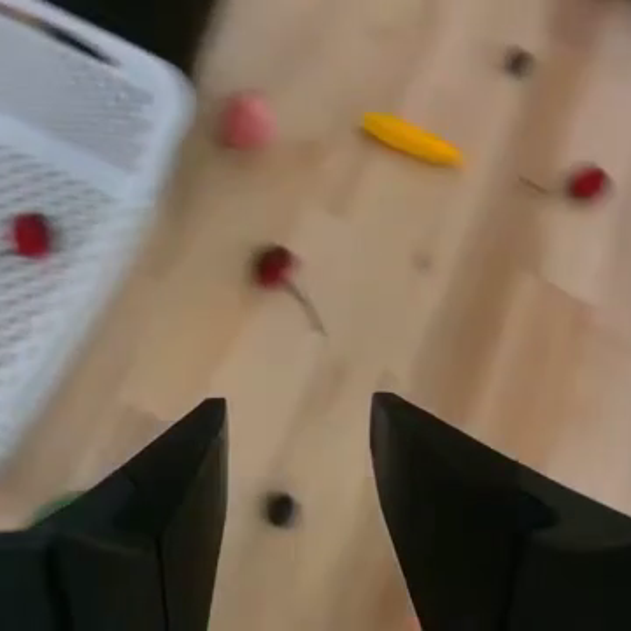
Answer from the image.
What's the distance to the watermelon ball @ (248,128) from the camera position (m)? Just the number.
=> 0.319
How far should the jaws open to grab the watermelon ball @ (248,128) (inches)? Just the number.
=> 1.2
